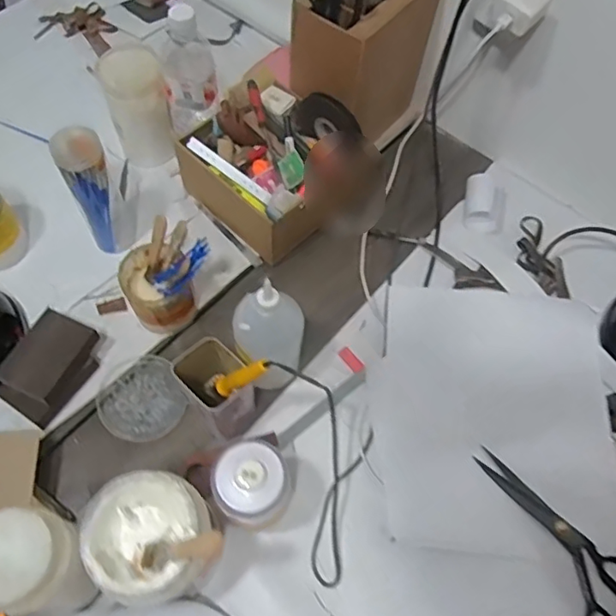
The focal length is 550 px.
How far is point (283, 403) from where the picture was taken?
0.693m

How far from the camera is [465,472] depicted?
0.659 meters

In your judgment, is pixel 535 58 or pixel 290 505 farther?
pixel 535 58

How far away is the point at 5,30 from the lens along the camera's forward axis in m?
1.002

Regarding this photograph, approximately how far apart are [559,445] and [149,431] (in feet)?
1.635

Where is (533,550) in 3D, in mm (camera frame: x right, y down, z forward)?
(252, 271, 618)

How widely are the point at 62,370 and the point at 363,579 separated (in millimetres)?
416

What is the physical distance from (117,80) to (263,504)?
1.898 feet

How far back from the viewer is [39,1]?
1032 mm

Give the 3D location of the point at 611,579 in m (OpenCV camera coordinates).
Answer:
(0.335, 0.300, 0.610)

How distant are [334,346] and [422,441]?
0.536ft

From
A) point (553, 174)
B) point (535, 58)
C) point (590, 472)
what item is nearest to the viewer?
point (590, 472)

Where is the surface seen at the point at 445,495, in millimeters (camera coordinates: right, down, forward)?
(160, 219, 645)

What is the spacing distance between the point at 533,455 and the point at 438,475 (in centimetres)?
12.0

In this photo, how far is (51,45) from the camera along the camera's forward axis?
0.976 metres

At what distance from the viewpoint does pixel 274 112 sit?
78.5 centimetres

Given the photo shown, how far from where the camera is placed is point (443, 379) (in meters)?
0.698

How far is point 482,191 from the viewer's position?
2.703 ft

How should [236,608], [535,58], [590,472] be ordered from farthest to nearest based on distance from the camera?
[535,58], [590,472], [236,608]

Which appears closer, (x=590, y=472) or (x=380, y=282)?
(x=590, y=472)

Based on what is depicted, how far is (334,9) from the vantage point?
68.3cm

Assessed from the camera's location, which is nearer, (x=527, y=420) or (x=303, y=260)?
(x=527, y=420)

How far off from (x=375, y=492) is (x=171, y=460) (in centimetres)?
24.5
